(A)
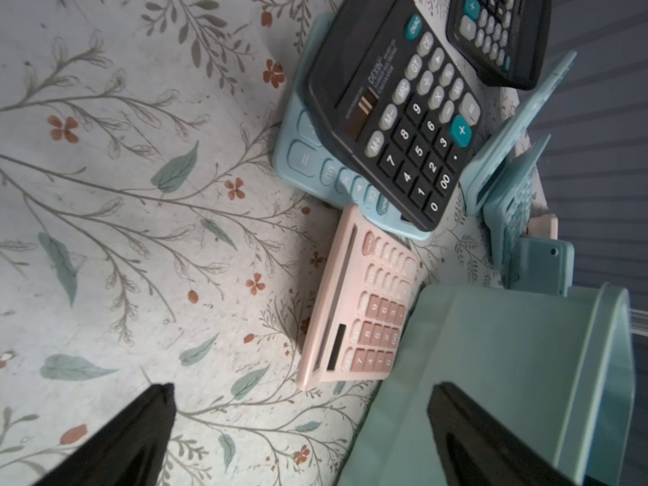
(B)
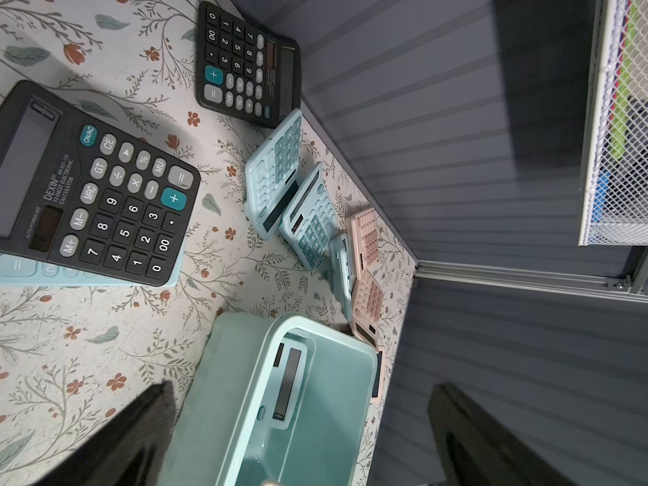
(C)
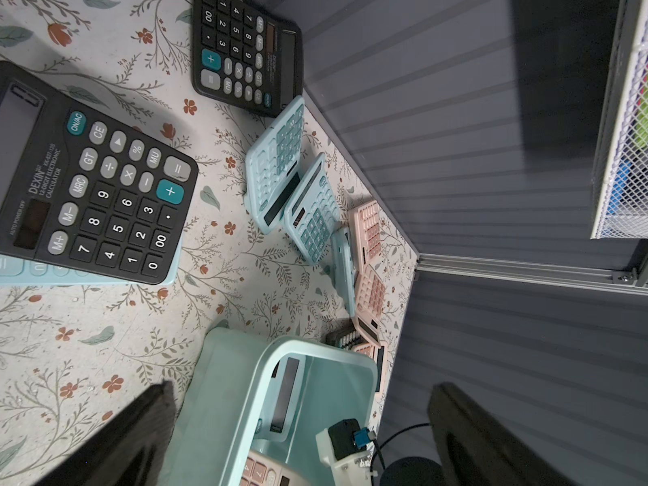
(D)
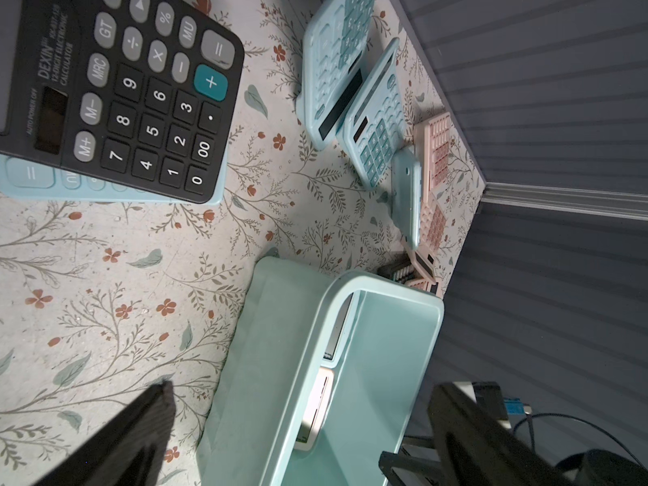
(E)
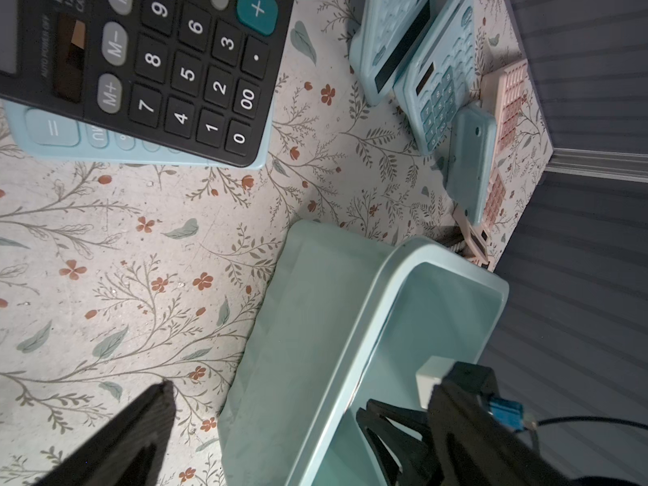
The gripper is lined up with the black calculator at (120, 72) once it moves 8.9 cm to the left and 9.8 cm up.
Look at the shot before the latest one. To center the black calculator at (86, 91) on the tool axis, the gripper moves 12.6 cm to the left and 9.0 cm up.
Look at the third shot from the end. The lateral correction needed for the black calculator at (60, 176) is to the left.
